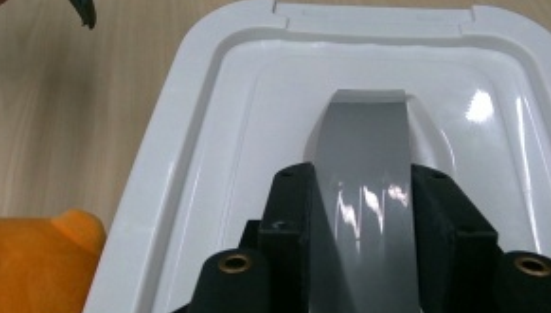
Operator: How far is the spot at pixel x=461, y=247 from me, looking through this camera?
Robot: 7 cm.
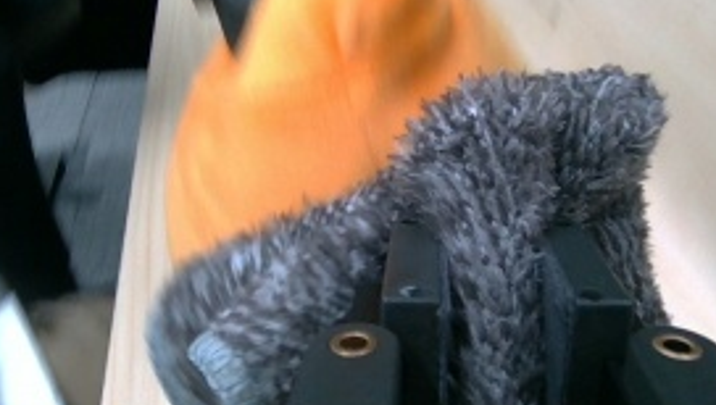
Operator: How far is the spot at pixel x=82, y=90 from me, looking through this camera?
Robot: 168 cm.
